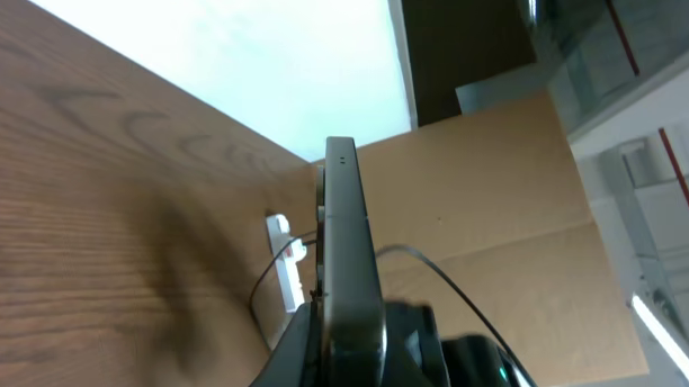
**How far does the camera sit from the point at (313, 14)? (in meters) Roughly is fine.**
roughly 0.51 meters

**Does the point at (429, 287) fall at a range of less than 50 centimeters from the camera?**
no

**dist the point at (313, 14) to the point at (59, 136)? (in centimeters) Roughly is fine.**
roughly 34 centimeters

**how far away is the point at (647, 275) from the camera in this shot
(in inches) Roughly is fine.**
roughly 121 inches

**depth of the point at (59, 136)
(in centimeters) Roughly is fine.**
roughly 37 centimeters

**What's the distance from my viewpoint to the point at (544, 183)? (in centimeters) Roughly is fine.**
roughly 104 centimeters

